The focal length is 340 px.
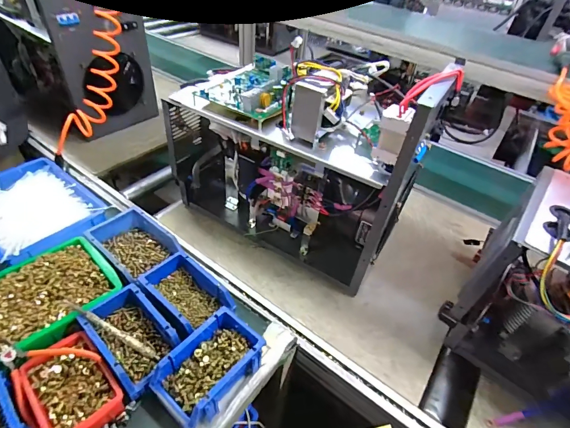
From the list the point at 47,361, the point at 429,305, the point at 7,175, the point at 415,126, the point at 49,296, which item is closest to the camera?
the point at 415,126

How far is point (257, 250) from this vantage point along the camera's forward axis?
79.4 cm

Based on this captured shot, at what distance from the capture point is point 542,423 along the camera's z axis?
565mm

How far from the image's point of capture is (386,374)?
24.37 inches

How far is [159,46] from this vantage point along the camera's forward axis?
6.001 feet

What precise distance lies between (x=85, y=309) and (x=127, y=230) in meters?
0.23

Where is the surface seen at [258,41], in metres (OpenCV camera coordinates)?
(-0.150, -0.986, 1.941)

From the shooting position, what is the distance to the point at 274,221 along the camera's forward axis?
84.2 cm

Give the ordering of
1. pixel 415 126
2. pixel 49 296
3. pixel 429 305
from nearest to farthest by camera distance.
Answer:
1. pixel 415 126
2. pixel 49 296
3. pixel 429 305

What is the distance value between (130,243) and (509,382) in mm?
786

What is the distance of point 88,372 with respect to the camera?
52.5 cm

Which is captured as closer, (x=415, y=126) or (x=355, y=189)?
(x=415, y=126)

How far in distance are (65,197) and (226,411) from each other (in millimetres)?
593

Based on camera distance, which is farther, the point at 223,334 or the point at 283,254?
the point at 283,254

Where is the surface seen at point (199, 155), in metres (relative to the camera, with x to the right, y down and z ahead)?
(-0.229, -0.158, 0.909)

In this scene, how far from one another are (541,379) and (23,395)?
0.86 meters

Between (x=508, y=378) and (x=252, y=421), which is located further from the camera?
(x=252, y=421)

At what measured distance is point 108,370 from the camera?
1.682 ft

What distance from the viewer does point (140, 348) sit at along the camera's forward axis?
55.2cm

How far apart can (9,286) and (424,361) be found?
0.76 metres

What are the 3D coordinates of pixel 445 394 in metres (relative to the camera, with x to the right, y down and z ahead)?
(0.290, 0.326, 0.612)

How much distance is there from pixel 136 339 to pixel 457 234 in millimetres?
807

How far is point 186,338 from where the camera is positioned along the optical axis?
1.803 feet
